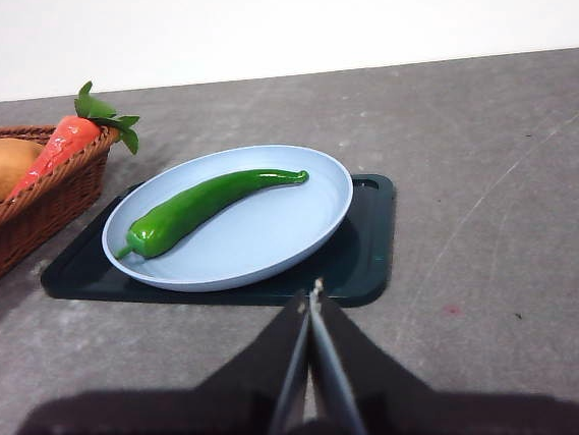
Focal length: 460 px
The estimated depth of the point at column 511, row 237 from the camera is 321 millimetres.
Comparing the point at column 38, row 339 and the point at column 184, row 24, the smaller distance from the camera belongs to the point at column 38, row 339.
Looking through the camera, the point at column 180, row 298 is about 327 millimetres away.
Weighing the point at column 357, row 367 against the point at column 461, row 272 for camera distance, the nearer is the point at column 357, row 367.
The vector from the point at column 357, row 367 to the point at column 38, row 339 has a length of 300 millimetres.
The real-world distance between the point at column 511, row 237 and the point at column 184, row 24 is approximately 610 millimetres.
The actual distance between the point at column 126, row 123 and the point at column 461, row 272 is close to 356 millimetres.
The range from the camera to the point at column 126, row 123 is 477 millimetres.
